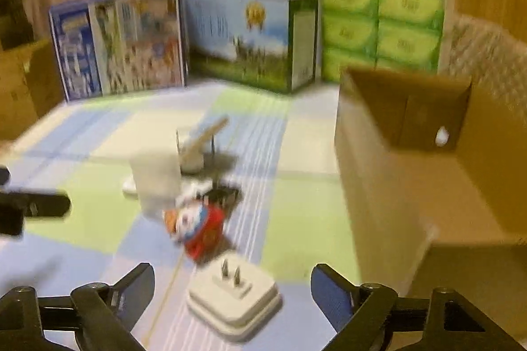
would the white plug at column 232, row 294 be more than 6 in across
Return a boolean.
False

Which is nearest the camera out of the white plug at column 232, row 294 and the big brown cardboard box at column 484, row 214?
The white plug

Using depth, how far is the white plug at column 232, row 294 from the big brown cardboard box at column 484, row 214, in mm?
Approx. 337 mm

